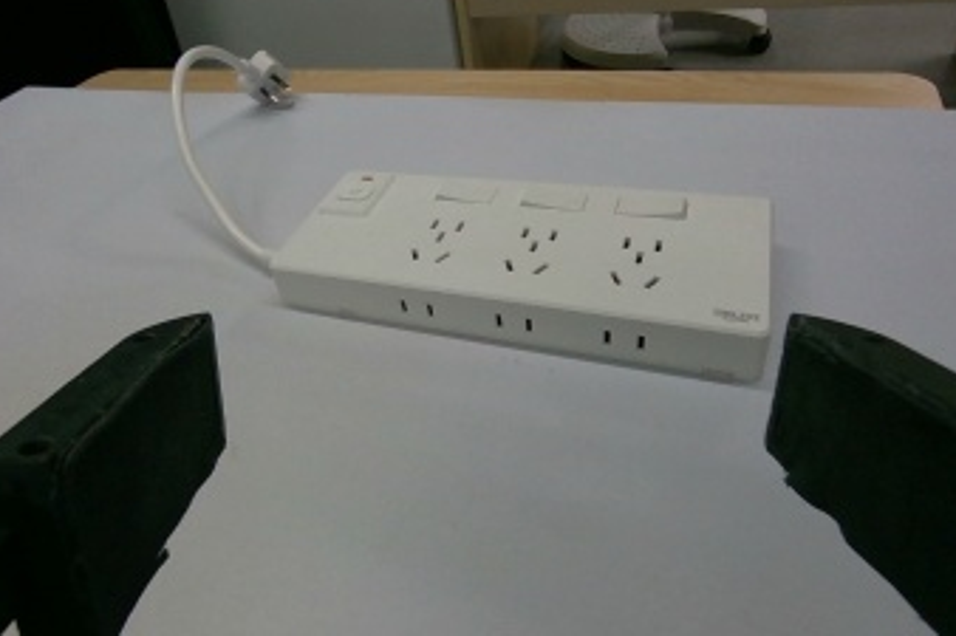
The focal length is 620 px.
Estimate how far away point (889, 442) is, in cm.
7.2
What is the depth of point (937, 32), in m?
1.758
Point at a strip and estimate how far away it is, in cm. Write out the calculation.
Position in the image: (533, 267)
Edges: (304, 218), (770, 294)
Span in the image = √((770 − 304)² + (294 − 218)²) = 472 px
Physical span ≈ 21.2 cm
Distance = focal length × physical span ÷ span in the image = 620 × 21.2 ÷ 472 = 27.8 cm
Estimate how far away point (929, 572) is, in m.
0.068
